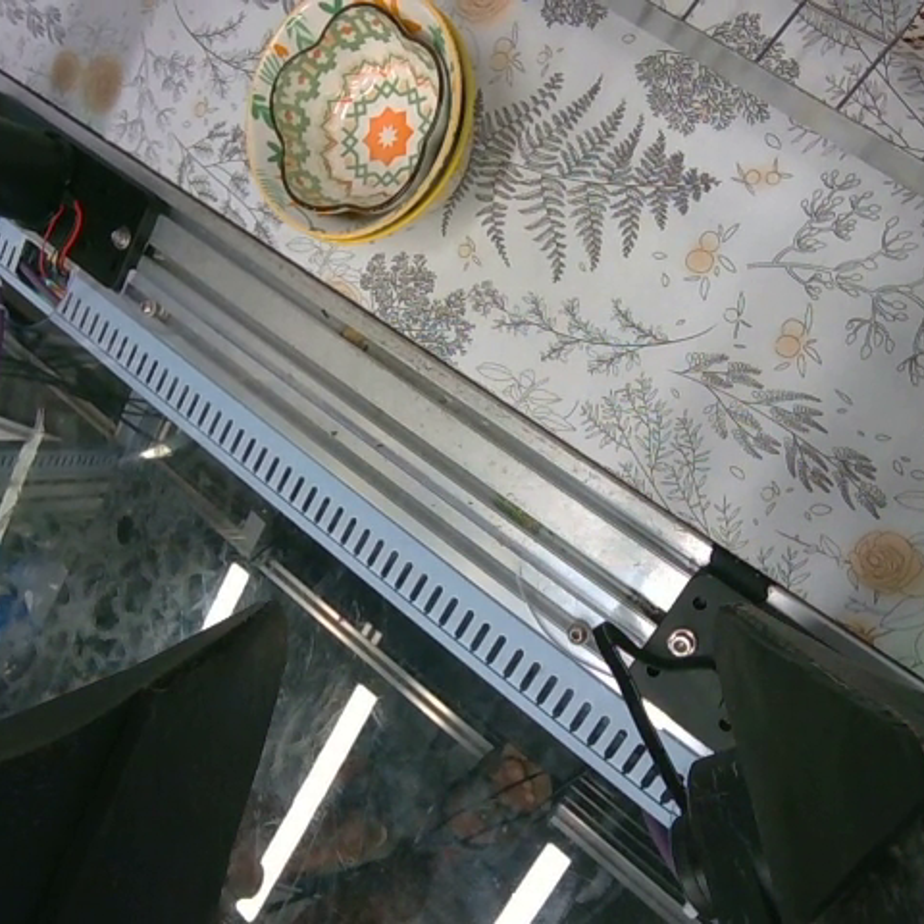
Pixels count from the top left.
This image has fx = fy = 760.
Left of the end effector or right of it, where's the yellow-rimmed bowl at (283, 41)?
left
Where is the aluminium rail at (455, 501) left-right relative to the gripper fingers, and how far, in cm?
left 2.3 centimetres
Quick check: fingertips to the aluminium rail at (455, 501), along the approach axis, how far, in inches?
about 6.8 inches
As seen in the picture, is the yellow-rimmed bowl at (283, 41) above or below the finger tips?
above
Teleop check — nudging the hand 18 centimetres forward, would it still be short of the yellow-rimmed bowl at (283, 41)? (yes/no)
yes
